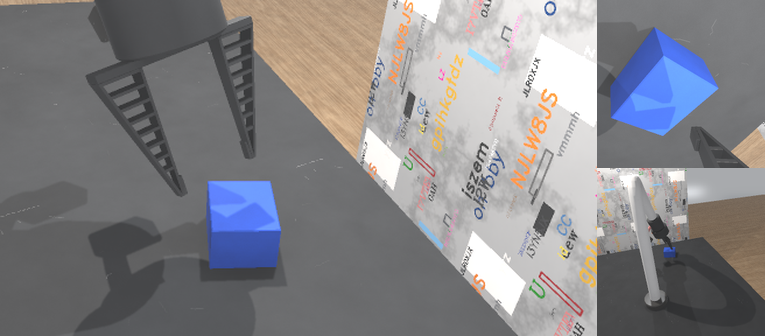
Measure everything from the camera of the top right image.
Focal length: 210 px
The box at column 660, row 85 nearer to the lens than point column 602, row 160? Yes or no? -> Yes
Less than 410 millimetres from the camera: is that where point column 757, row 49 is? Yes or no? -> Yes
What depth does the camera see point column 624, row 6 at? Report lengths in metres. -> Around 0.141 metres
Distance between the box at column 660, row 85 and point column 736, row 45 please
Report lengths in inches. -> Around 3.1 inches
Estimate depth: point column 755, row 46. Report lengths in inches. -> Around 7.6 inches
